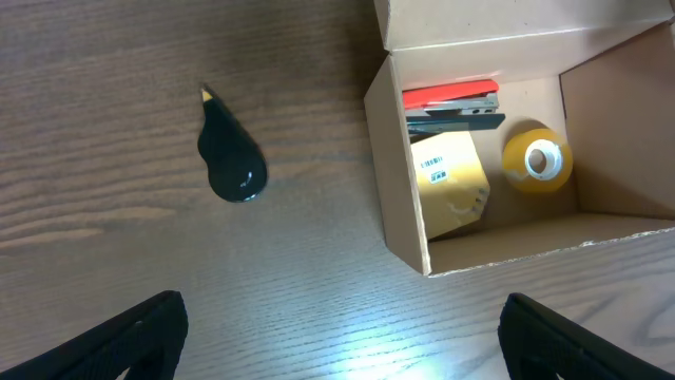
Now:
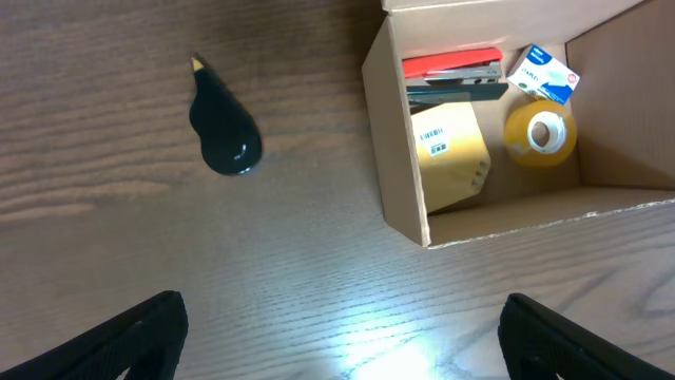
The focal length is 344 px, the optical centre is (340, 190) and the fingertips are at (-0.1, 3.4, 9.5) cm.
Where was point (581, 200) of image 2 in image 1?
[579, 227]
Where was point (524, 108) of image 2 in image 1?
[521, 136]
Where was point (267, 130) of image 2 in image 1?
[272, 157]
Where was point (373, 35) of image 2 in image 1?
[375, 70]
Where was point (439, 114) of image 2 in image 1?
[438, 143]
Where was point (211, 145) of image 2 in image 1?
[218, 173]
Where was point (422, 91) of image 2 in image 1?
[422, 121]
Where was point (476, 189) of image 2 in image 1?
[475, 216]
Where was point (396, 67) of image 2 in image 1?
[396, 100]
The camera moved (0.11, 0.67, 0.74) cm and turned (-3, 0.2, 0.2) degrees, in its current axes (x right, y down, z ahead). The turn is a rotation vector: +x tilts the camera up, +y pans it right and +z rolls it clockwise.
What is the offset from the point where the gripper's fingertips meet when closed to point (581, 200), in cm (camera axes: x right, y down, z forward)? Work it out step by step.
Match in image 1: (579, 227)
Lens distortion: small
Without the rotation = (579, 227) rotated by (3, -0.2, -0.2) degrees = (576, 208)
Shift in y = 208 − 200 = 8 px, too small to triangulate
Estimated depth ≈ 25.1 cm
Right of the camera ≈ 17.8 cm
Down from the camera ≈ 0.7 cm
From the fingertips = (right, down, depth) − fingertips = (17.8, 0.7, 25.1) − (-0.1, 3.4, 9.5) = (17.9, -2.7, 15.6) cm
Is that point where the fingertips would close? no
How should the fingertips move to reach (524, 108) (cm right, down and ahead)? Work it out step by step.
Match in image 1: (521, 136)
Lens distortion: small
Without the rotation = (521, 136) rotated by (3, -0.2, -0.2) degrees = (521, 117)
Shift in y = 117 − 108 = 9 px, too small to triangulate
Estimated depth ≈ 28.8 cm
Right of the camera ≈ 15.6 cm
Down from the camera ≈ -7.0 cm
From the fingertips = (right, down, depth) − fingertips = (15.6, -7.0, 28.8) − (-0.1, 3.4, 9.5) = (15.7, -10.4, 19.3) cm
Is that point where the fingertips would close? no
